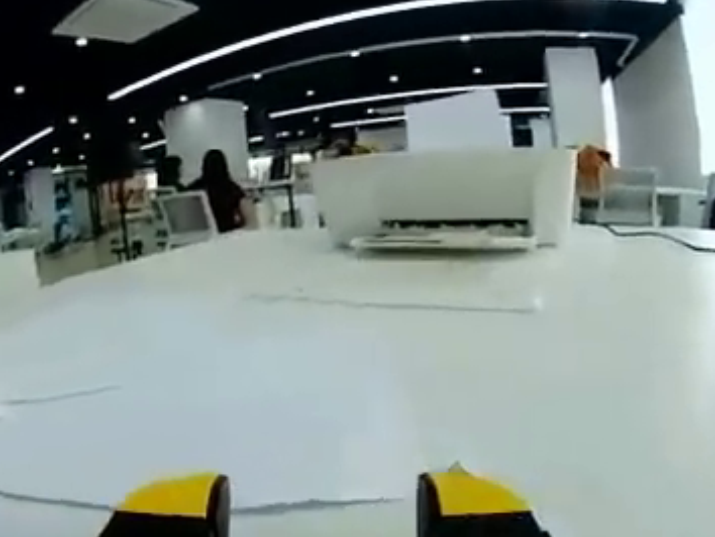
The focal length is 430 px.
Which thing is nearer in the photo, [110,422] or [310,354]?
[110,422]

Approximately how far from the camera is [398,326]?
32.5 centimetres

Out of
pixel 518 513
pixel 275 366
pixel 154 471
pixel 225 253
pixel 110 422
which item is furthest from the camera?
pixel 225 253

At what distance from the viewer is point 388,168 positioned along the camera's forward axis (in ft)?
2.11

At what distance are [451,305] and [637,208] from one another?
2871 mm

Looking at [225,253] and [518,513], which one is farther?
[225,253]

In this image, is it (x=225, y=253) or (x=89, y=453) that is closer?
(x=89, y=453)

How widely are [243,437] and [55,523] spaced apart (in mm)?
97

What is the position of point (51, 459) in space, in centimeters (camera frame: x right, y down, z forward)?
(-14.6, 9.2, 15.2)

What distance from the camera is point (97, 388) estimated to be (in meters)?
0.23

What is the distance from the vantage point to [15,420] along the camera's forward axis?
181mm

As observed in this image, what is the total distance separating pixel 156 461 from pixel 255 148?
227.81 inches

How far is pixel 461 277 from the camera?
0.47 metres

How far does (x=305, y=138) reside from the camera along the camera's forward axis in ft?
18.28

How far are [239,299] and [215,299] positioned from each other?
3.1 cm

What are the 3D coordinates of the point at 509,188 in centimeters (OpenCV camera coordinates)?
(23.1, -12.1, 60.9)

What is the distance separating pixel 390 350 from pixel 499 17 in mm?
5184

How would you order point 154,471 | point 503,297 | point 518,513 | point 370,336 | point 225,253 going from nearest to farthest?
point 518,513
point 154,471
point 370,336
point 503,297
point 225,253

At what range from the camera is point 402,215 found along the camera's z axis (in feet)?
2.29

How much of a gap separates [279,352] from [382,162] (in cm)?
42.5

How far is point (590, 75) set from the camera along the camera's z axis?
15.144ft

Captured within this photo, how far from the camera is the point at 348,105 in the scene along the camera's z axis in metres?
5.45

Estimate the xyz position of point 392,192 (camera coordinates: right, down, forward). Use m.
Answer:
(0.057, -0.121, 0.673)
